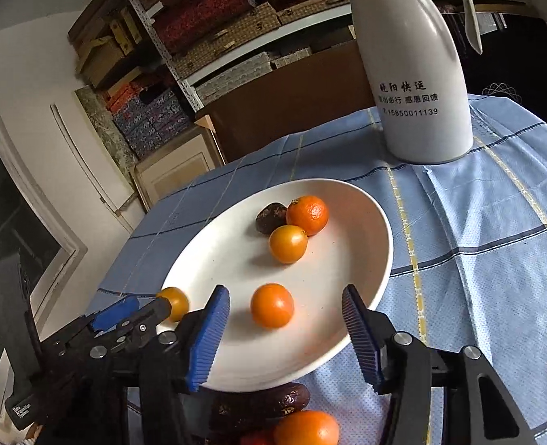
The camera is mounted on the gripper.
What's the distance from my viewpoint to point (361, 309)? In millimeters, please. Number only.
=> 93
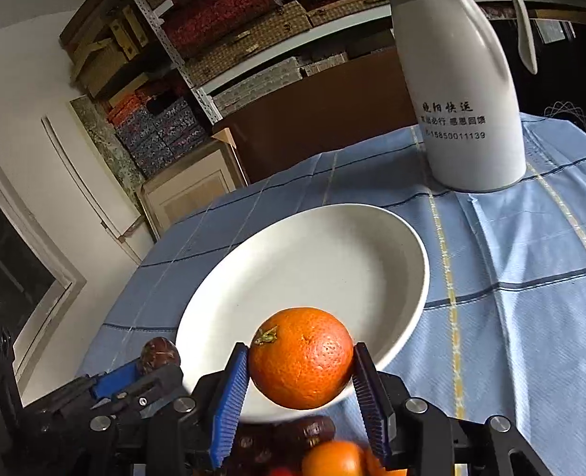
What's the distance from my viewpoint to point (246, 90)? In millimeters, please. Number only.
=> 1121
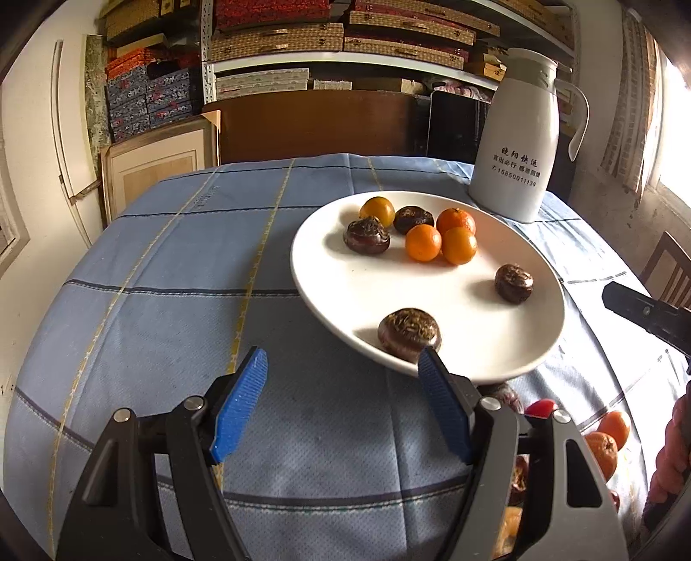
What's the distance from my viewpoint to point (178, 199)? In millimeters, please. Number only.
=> 373
